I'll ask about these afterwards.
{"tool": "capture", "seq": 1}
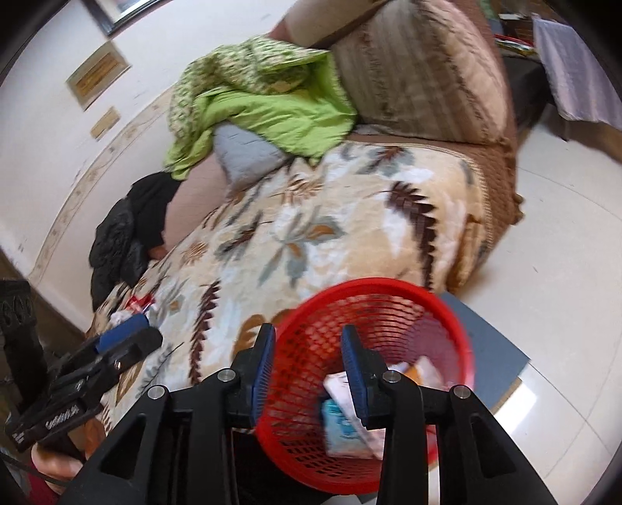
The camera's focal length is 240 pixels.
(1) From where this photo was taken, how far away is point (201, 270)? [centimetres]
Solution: About 50.8 centimeters.
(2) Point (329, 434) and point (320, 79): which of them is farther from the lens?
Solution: Point (320, 79).
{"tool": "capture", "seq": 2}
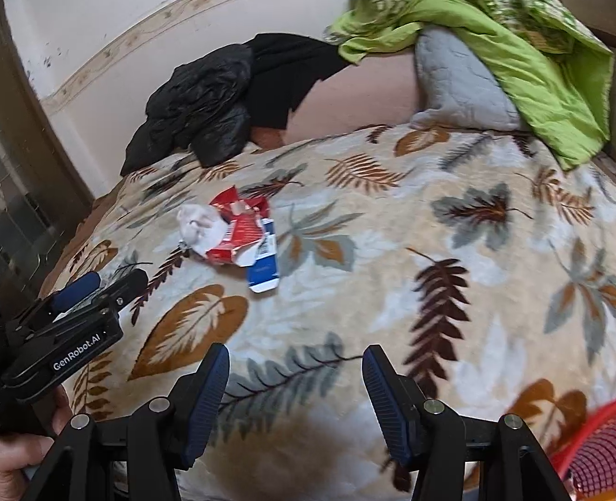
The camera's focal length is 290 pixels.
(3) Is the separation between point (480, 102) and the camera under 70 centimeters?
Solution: Yes.
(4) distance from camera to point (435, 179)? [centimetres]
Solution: About 39.2 centimeters.
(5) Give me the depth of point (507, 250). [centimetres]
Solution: About 27.0 centimeters.
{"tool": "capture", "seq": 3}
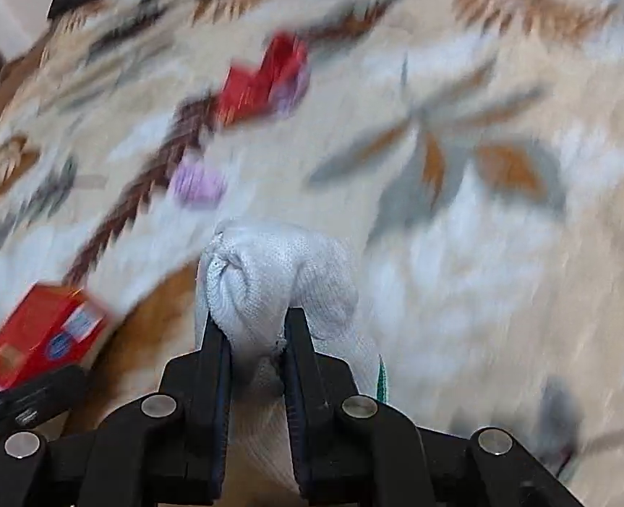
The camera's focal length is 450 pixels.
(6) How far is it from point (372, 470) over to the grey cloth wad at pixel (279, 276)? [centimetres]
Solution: About 6.4 centimeters.
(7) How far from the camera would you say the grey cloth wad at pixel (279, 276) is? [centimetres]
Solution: About 12.0 centimeters.
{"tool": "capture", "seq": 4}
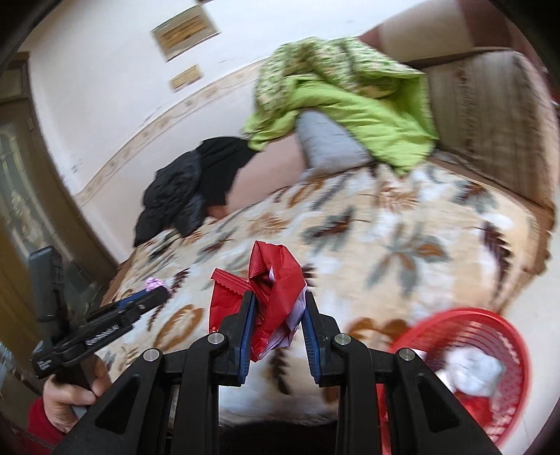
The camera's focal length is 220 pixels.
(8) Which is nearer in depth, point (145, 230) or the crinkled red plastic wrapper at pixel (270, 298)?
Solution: The crinkled red plastic wrapper at pixel (270, 298).
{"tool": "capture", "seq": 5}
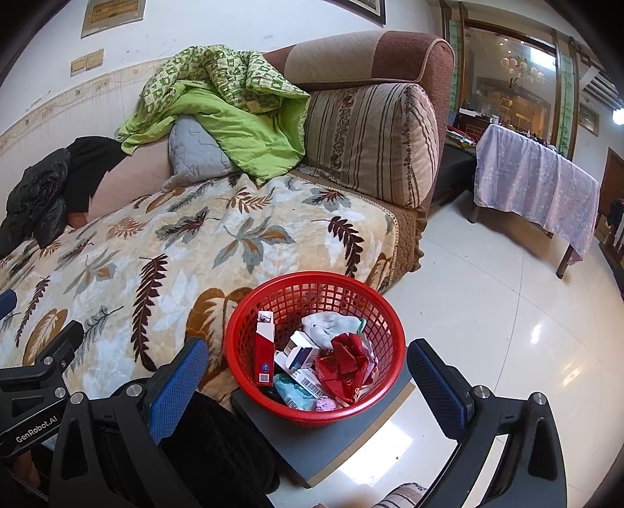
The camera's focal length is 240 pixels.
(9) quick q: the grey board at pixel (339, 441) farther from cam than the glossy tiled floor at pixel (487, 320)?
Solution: No.
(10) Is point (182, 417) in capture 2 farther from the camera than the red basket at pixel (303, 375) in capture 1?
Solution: No.
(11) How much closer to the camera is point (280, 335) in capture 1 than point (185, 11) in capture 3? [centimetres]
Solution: 24.8 centimeters.
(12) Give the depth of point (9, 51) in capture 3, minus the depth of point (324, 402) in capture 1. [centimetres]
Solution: 67.6 centimeters.
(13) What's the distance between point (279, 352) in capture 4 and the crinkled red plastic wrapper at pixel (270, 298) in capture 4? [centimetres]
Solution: About 22.3 centimeters.
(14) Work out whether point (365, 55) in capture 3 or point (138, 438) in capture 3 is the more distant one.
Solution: Point (365, 55) in capture 3.
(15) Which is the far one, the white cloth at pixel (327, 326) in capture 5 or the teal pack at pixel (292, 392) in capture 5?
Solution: The white cloth.
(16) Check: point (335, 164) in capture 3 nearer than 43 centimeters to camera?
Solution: Yes.
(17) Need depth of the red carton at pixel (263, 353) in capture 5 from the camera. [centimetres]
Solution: About 27.7 centimeters.
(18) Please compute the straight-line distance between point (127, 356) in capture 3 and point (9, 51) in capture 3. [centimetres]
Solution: About 118.9 centimeters.
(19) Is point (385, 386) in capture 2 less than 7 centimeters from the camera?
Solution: No.
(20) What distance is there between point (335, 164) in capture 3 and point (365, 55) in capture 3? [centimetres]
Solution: About 11.8 centimeters.
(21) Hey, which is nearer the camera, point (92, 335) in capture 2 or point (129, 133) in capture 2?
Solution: Point (92, 335) in capture 2.
